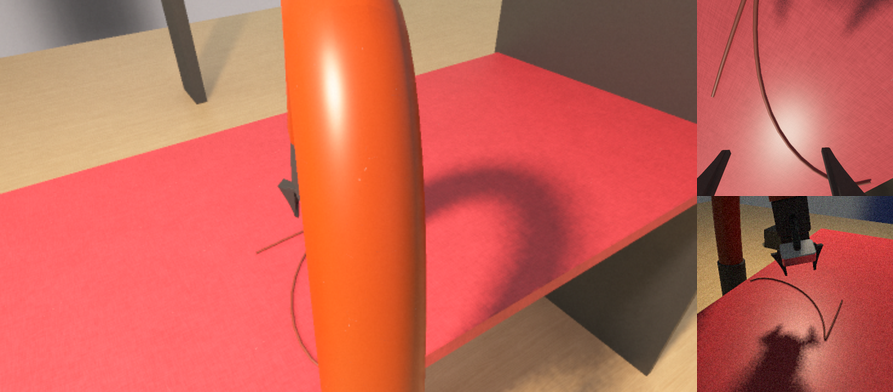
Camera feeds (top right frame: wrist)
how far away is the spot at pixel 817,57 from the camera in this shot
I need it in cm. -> 15.0
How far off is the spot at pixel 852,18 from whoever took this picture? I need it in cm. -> 13.1
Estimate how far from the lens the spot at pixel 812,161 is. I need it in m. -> 0.217
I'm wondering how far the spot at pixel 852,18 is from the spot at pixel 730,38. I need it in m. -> 0.128
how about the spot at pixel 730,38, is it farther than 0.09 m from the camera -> Yes
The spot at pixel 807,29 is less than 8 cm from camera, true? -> No
